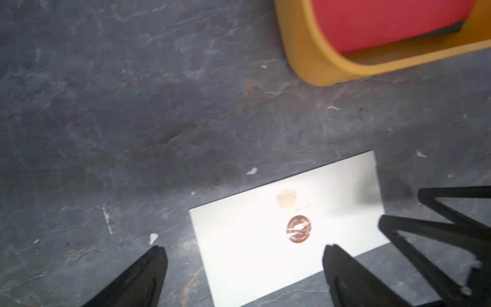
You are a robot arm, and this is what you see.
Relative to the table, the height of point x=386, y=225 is 3.8 centimeters.
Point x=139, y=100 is 0.0 centimeters above the table.
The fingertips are 8.7 centimeters off the table.
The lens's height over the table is 17.9 centimeters.
